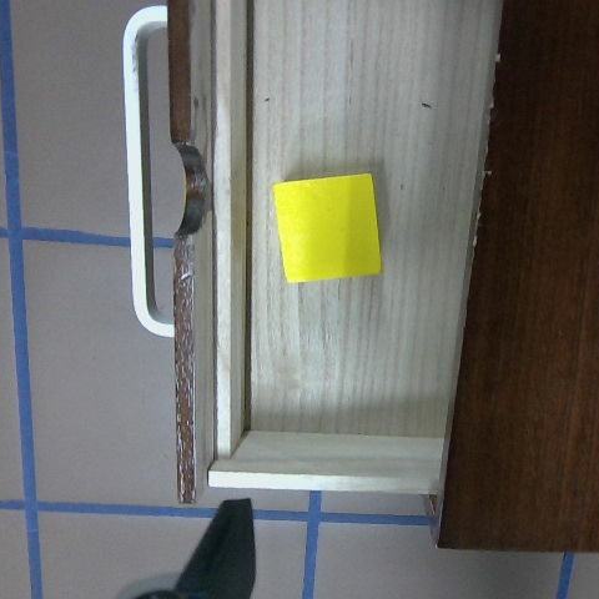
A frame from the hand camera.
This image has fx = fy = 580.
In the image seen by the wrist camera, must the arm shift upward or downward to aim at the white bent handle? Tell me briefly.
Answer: Move the hand up.
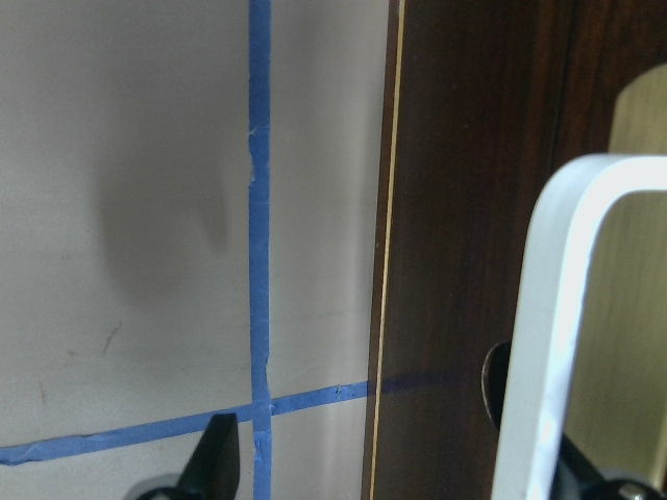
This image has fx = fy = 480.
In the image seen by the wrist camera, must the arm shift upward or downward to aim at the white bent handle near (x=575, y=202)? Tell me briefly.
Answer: Move the hand up.
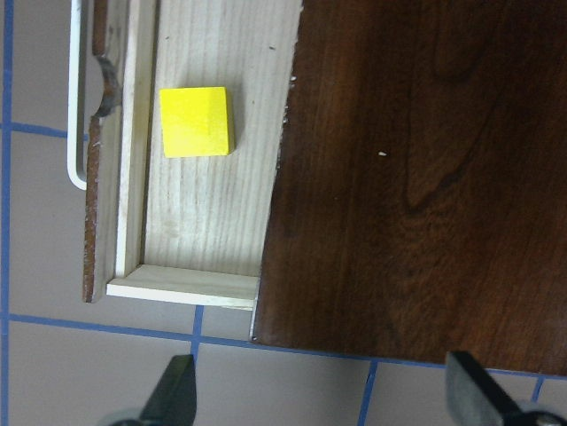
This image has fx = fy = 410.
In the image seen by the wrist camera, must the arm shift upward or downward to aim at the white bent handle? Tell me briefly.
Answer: Move the hand up.
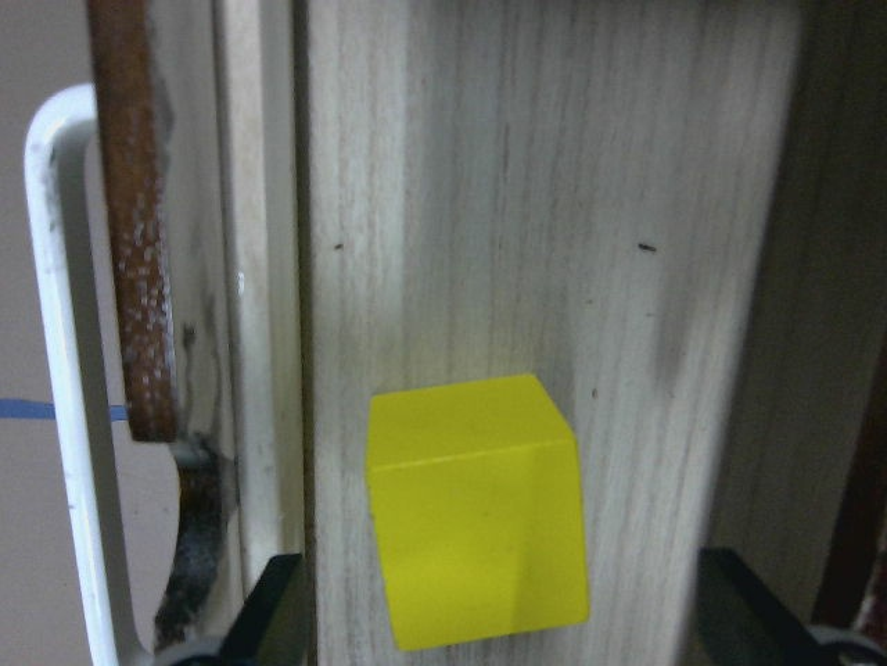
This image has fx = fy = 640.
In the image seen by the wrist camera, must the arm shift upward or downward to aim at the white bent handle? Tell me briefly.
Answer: Move the hand up.
